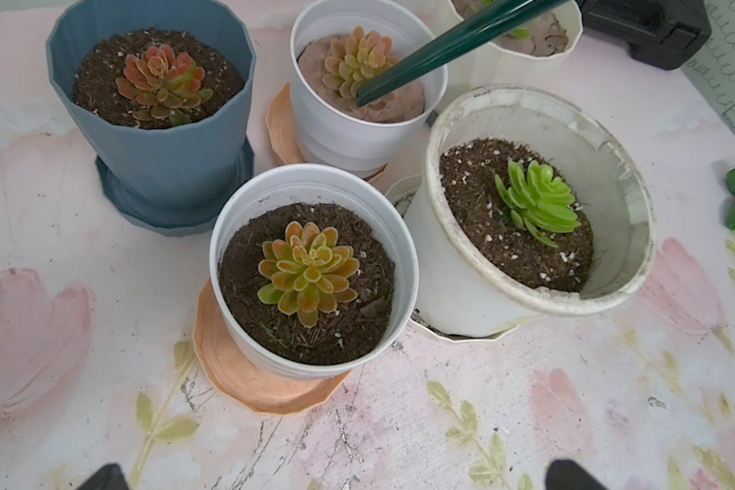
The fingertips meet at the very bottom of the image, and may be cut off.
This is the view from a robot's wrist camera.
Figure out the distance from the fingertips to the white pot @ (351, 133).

~26.5 centimeters

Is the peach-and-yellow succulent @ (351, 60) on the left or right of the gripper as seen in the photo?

right

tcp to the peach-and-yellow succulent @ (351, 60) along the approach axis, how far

~30.0 centimeters

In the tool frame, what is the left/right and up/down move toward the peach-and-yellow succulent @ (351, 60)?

1.1 centimeters to the right; 5.4 centimeters up

